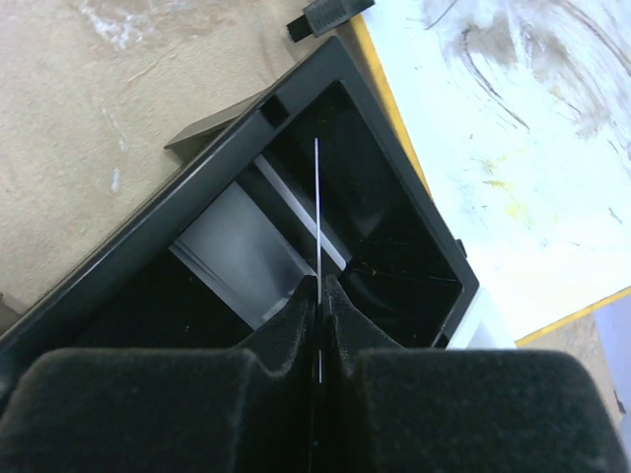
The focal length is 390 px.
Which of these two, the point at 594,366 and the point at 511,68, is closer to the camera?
the point at 511,68

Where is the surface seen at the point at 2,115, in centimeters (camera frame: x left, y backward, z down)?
(10.7, -12.8, -4.2)

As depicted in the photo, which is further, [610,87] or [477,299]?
[610,87]

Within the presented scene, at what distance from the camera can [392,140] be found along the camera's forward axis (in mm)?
126

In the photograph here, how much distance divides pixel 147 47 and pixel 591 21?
21.7 cm

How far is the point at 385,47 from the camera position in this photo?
189 millimetres

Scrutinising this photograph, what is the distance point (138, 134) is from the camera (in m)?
0.154

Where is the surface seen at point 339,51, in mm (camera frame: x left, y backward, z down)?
(-5, -109, -54)

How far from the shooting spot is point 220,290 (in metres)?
0.169

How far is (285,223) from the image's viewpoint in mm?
179

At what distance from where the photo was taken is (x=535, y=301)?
10.57 inches

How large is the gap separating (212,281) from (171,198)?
8.7 cm

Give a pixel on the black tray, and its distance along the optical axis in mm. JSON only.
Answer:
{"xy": [177, 202], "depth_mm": 86}

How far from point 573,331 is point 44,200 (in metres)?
0.499

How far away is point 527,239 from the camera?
24.8cm

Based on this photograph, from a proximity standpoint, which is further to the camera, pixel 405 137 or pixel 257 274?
pixel 405 137

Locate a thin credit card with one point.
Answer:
[317,197]

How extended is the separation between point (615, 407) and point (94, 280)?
27.84 inches

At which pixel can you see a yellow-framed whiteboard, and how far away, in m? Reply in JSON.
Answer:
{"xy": [513, 148], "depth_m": 0.221}

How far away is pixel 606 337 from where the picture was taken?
0.489 meters
